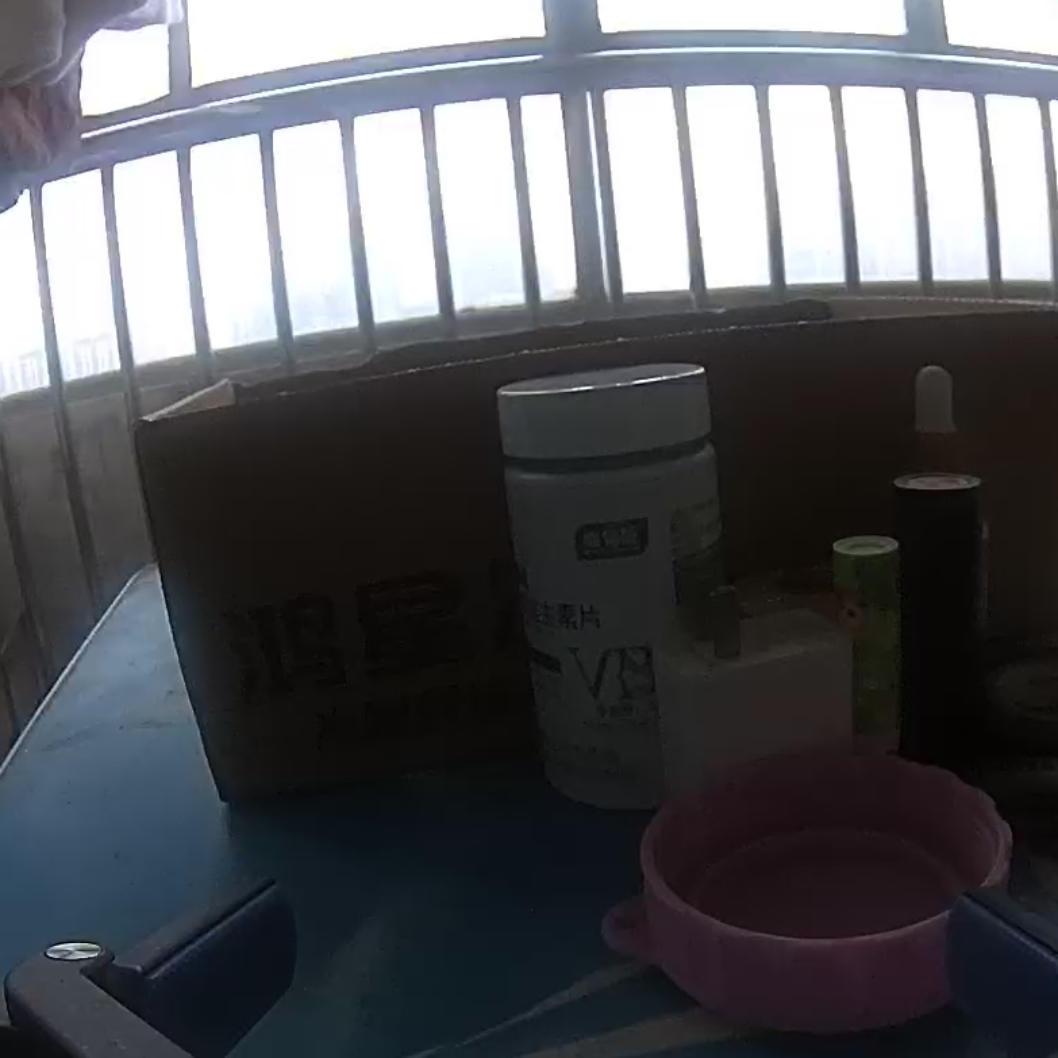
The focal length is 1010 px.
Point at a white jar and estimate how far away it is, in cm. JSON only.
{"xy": [611, 574], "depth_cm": 22.6}
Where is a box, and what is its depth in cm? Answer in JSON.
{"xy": [347, 520], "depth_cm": 25.7}
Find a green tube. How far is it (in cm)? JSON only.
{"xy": [868, 635], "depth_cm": 22.3}
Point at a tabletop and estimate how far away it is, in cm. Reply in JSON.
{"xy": [401, 980], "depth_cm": 19.5}
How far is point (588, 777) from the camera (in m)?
0.250
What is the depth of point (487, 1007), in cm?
18.6
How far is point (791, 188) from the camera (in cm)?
167.0
